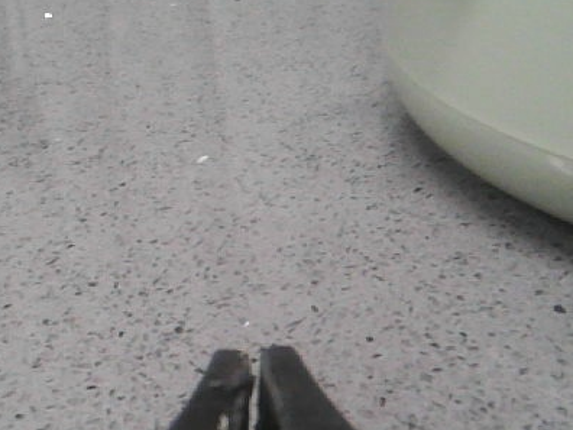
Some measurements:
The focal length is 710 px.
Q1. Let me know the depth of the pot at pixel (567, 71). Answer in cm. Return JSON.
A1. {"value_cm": 18.2}

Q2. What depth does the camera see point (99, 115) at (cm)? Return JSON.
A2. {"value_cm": 30.8}

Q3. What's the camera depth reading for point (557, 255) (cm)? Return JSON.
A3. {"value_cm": 22.1}

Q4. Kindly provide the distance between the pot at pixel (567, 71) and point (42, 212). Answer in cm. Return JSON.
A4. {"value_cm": 16.8}

